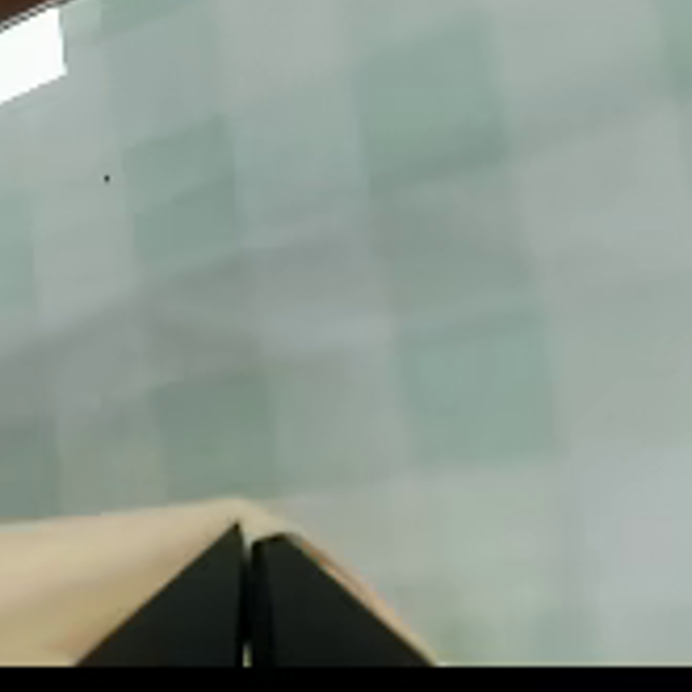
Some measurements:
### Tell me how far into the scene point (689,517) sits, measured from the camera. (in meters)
Estimated at 0.235 meters.

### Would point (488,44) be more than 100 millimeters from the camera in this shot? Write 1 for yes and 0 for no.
1

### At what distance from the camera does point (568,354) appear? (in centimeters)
24.7 centimeters, roughly.

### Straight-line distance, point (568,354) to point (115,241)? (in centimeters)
They're about 14.4 centimeters apart.

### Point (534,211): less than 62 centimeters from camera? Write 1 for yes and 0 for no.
1

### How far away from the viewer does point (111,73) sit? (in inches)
I'd say 12.0 inches.

